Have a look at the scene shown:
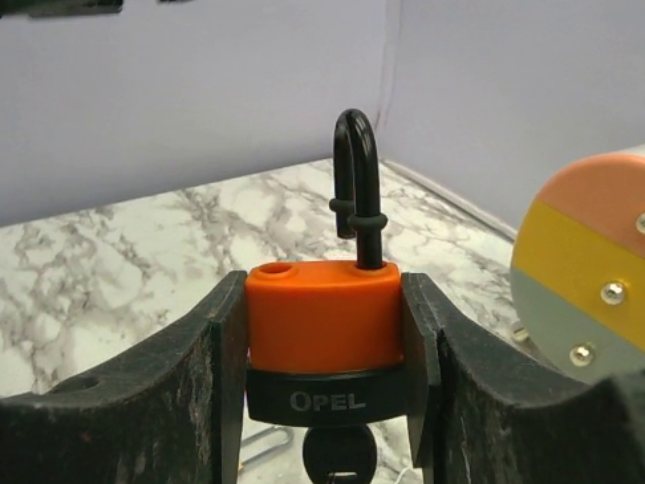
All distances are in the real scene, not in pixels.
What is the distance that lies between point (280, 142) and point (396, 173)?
0.212 meters

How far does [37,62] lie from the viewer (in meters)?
0.639

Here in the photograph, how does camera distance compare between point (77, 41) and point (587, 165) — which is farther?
point (77, 41)

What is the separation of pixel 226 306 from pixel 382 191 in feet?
2.516

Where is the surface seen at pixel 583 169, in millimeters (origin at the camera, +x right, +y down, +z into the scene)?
(237, -66, 457)

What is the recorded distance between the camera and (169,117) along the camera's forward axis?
77.0cm

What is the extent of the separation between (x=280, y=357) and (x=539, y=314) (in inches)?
18.09

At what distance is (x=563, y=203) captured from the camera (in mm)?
480

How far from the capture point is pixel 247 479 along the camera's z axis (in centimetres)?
42.2

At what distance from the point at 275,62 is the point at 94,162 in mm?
309

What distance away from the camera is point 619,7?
1.956 ft

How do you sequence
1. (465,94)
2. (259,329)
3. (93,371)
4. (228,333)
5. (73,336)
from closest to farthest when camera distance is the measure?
(93,371) → (228,333) → (259,329) → (73,336) → (465,94)

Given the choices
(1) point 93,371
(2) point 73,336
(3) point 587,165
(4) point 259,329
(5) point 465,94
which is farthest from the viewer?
(5) point 465,94

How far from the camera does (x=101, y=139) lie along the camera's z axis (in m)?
0.730

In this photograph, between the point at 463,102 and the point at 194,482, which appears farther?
the point at 463,102

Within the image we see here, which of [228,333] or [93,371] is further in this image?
[228,333]

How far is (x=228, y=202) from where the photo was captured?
0.782 metres

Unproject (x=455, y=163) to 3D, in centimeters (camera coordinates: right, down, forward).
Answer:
(22.7, -13.3, 87.2)

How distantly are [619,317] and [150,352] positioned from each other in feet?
1.566

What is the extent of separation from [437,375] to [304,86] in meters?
0.836

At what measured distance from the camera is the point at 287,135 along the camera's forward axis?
0.909 meters

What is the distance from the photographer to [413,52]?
882mm

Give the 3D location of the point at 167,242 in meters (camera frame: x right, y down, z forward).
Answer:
(-0.197, -0.001, 0.682)
